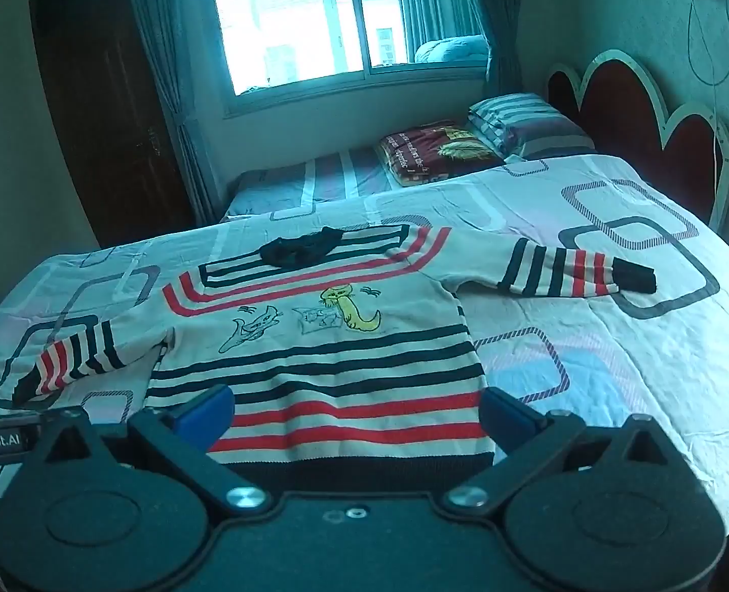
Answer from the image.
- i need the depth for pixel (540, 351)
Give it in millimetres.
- 409 millimetres.
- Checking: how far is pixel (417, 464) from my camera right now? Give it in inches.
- 13 inches.
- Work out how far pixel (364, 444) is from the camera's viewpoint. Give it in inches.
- 14 inches.
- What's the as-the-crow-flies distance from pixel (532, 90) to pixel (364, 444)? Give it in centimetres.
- 237 centimetres.
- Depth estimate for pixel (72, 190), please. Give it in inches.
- 75 inches.
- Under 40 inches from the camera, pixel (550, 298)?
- Yep.
